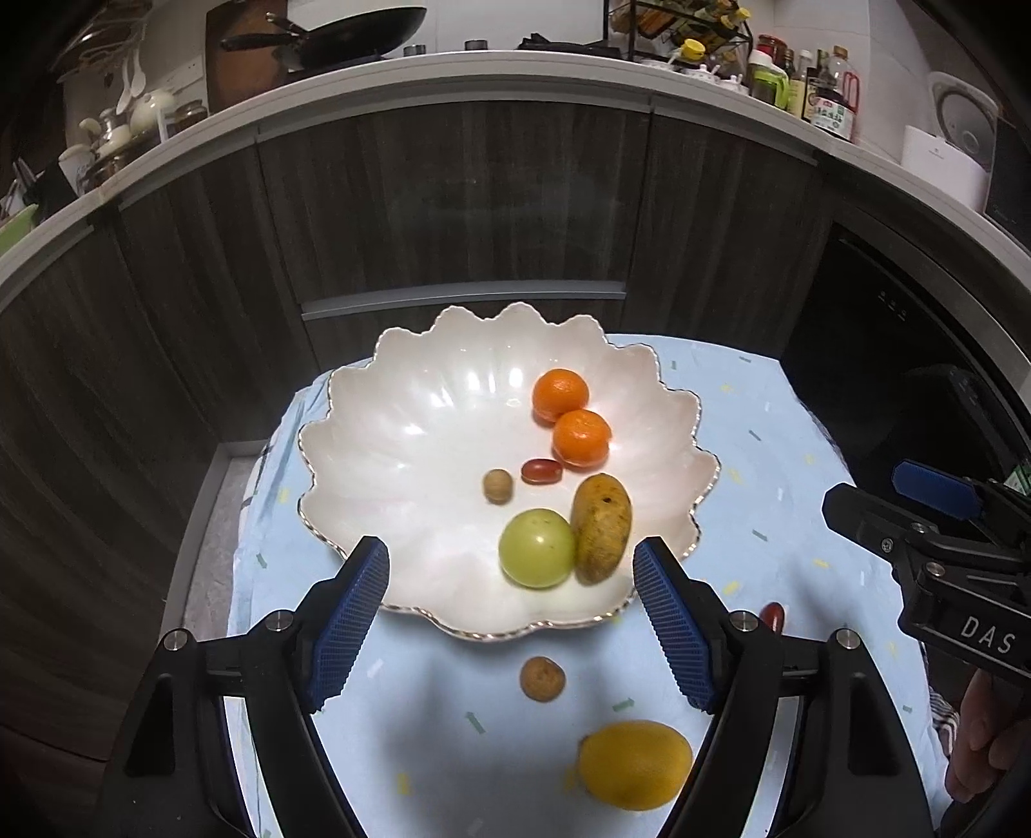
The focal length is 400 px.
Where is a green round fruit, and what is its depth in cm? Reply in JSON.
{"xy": [539, 545], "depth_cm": 21.9}
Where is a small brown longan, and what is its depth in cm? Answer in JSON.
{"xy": [542, 679], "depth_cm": 19.2}
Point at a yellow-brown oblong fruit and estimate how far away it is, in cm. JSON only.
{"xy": [603, 513], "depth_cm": 22.2}
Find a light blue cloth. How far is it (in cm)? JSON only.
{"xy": [435, 743], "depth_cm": 17.8}
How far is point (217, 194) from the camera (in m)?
0.410
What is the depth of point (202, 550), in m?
0.728
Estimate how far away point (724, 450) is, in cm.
32.5
